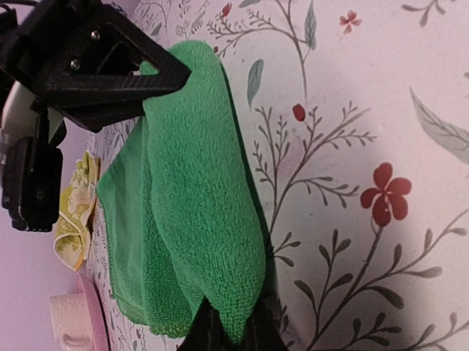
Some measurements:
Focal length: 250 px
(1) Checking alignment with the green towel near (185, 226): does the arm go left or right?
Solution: Left.
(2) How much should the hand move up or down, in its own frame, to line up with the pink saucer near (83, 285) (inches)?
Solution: It's 8.6 in down.
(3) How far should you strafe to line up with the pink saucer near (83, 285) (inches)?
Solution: Should be 9.5 in left.
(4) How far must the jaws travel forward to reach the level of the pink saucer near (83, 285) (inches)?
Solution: Roughly 6.0 in.
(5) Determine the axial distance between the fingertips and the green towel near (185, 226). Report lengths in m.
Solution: Approx. 0.007 m.
